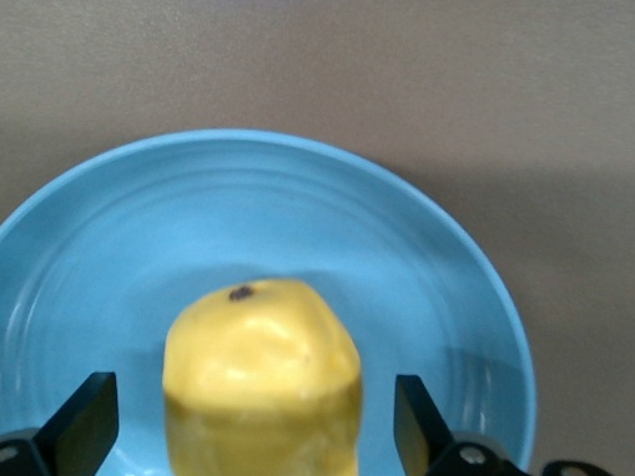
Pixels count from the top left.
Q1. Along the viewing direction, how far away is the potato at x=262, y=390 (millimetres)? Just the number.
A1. 127

